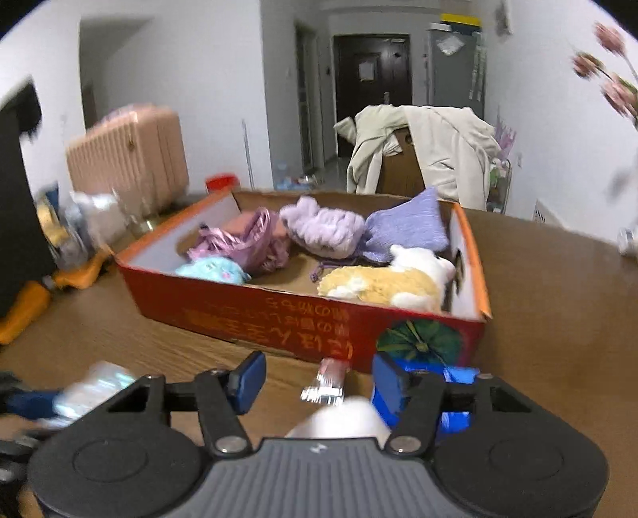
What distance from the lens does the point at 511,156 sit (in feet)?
4.831

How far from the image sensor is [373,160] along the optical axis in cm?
97.2

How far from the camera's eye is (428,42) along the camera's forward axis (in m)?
1.897

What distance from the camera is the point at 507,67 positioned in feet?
4.240

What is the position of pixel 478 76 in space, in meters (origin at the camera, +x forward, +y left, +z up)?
(1.918, -1.440, 1.938)

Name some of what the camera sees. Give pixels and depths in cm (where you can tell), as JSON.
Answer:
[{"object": "blue plush", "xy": [213, 271]}, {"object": "coat-draped chair", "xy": [419, 151], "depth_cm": 90.9}, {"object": "white foam block", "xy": [342, 418], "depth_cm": 13.9}, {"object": "pink satin pouch", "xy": [243, 238], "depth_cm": 32.6}, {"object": "purple cloth", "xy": [406, 229], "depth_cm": 30.2}, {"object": "blue carton", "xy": [455, 422], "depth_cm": 15.3}]

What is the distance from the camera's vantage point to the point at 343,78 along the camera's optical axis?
370.6 cm

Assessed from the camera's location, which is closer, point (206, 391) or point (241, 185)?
point (206, 391)

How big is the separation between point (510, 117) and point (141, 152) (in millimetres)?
2053

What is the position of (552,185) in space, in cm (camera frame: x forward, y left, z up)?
(93.3, -99.9, 44.4)

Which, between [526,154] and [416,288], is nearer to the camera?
[416,288]

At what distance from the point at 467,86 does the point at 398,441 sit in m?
3.043

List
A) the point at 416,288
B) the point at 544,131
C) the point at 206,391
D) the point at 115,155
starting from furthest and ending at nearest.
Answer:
the point at 544,131
the point at 115,155
the point at 416,288
the point at 206,391

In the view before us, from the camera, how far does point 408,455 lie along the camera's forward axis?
5.2 centimetres

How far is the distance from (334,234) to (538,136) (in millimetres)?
1449

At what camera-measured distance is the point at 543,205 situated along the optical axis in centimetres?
102.5

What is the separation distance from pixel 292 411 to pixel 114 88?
4323 mm

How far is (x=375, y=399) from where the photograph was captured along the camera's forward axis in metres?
0.174
